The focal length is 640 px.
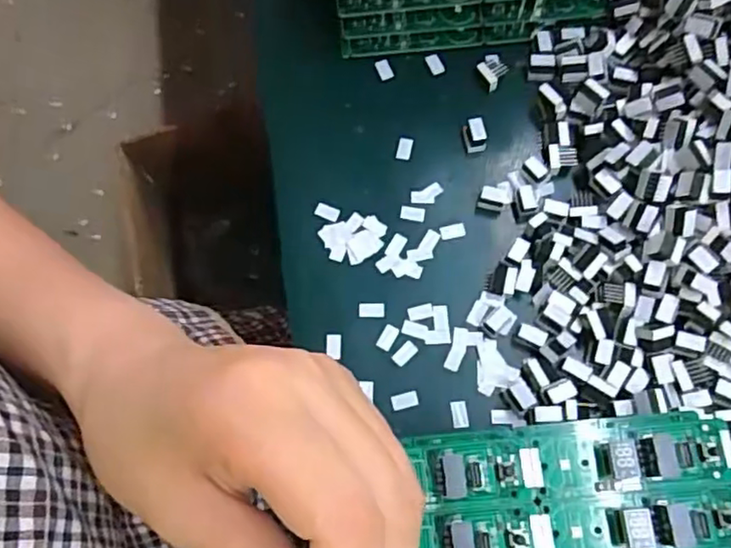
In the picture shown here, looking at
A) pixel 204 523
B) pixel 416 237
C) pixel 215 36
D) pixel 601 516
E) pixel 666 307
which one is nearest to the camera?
pixel 204 523

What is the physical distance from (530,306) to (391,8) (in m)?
0.16

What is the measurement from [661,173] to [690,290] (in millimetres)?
52

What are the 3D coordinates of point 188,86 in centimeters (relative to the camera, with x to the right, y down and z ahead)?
(-31.0, -32.9, 113.8)

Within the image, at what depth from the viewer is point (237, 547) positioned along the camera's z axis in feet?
0.53

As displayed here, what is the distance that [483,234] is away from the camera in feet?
0.99

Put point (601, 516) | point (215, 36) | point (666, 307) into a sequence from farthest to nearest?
1. point (215, 36)
2. point (666, 307)
3. point (601, 516)

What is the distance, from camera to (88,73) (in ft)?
3.96

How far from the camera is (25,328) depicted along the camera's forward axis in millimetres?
227

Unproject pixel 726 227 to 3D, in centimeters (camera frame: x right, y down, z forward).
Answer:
(14.8, -1.9, 26.4)

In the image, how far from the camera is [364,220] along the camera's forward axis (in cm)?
30.5

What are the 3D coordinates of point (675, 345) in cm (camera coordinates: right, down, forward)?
(12.9, 3.0, 26.7)

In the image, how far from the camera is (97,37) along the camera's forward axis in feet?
3.92

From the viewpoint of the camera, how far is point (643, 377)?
26.9 cm

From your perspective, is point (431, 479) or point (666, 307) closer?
point (431, 479)

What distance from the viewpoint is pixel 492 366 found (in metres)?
0.28

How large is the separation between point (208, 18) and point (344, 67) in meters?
0.94

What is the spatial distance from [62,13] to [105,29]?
0.09 m

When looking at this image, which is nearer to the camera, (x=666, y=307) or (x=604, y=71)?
(x=666, y=307)

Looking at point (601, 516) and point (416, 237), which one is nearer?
point (601, 516)

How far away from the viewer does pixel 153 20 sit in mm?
1183

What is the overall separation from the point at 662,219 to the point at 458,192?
90 millimetres

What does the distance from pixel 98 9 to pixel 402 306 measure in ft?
3.76
